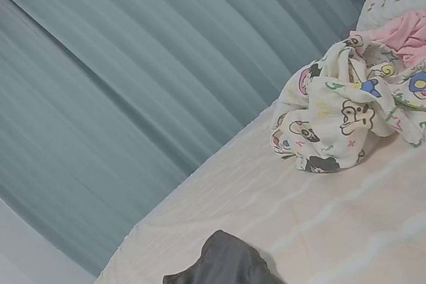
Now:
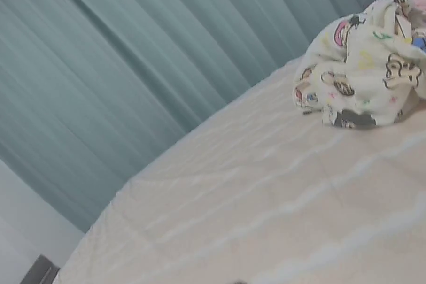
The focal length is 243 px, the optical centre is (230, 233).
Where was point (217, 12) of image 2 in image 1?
[204, 58]
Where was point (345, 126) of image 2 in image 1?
[315, 171]
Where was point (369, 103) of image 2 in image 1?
[332, 148]
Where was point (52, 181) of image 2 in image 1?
[62, 229]
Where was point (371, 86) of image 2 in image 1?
[331, 133]
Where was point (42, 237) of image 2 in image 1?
[54, 283]
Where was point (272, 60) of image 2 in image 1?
[259, 98]
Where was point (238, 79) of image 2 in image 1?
[230, 120]
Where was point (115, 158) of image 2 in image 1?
[120, 204]
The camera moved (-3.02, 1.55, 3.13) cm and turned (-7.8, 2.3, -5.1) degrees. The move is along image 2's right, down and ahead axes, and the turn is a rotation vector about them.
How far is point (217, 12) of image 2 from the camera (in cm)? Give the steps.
In image 1: (204, 58)
Lens distortion: too large to triangulate
Estimated depth ~ 102.7 cm
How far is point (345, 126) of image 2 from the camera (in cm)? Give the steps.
In image 1: (315, 171)
Lens distortion: too large to triangulate
Estimated depth ~ 25.4 cm
